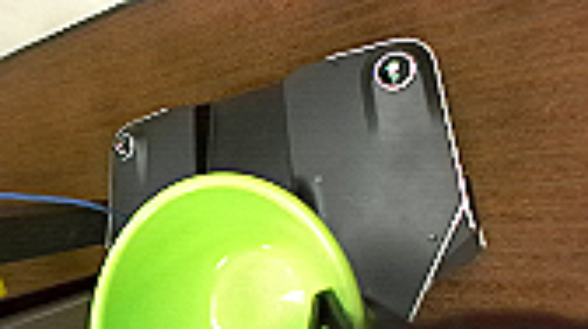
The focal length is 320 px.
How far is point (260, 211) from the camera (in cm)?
16.7
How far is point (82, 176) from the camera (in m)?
1.056
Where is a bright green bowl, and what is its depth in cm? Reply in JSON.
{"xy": [225, 257], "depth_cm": 17.7}
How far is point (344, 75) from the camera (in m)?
0.476
